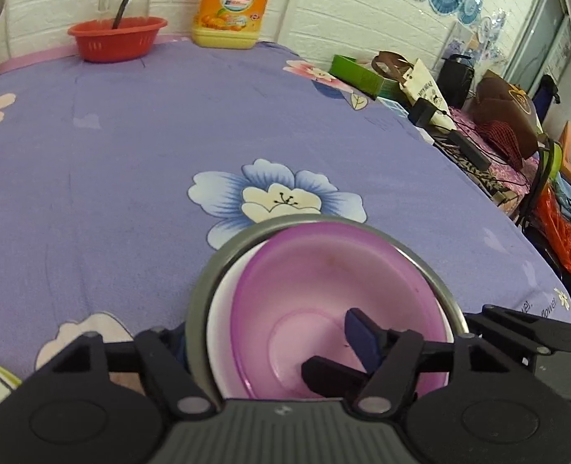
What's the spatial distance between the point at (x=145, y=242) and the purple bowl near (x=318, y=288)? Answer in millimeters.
112 millimeters

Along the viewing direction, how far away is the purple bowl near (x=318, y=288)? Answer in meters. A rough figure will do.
0.16 meters

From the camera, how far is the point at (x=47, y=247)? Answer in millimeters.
158 millimeters

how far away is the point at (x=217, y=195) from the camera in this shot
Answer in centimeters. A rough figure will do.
23 centimeters

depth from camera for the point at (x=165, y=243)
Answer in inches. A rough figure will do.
7 inches

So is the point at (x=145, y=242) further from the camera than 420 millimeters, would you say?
No

